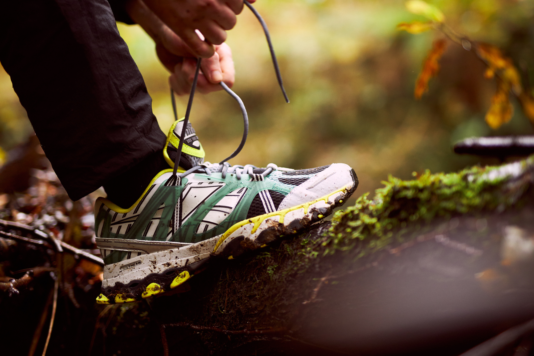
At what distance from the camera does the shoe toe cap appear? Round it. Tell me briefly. Looks like 38 cm.
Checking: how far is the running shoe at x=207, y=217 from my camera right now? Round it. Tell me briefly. Looks like 38 cm.
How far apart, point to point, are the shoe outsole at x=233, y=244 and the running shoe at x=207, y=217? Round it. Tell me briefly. 5 cm or so.
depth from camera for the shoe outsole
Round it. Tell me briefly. Depth: 35 cm.
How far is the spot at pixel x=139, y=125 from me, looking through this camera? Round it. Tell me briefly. About 37 cm.
